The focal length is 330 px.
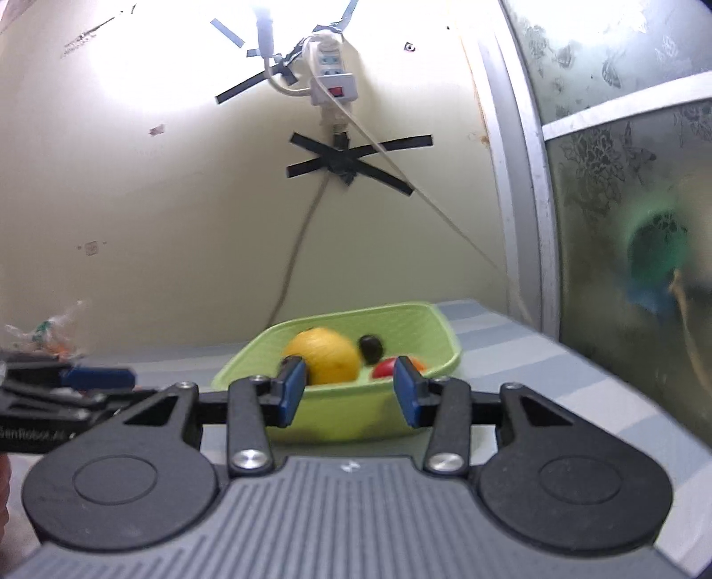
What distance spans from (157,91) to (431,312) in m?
0.594

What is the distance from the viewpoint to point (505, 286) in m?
0.533

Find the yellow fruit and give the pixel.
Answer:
(327, 361)

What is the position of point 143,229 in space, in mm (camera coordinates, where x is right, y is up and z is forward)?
(-361, 99, 505)

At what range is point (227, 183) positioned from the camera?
0.496m

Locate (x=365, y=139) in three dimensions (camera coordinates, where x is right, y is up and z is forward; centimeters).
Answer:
(2.9, 22.7, 48.6)

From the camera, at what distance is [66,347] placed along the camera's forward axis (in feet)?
1.675

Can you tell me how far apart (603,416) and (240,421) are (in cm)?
22.3

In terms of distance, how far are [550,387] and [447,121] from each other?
1.445ft

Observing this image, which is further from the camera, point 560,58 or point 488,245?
point 488,245

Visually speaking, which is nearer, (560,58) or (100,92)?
(560,58)

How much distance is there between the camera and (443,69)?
464mm

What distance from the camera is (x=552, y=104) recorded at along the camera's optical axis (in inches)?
13.87

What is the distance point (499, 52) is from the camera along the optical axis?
0.409 metres

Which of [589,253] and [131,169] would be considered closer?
[589,253]

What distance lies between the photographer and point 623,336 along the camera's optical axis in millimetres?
315

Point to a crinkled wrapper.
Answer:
(48, 332)

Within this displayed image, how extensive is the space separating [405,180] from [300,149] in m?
0.173

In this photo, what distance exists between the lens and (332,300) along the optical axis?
0.532 meters
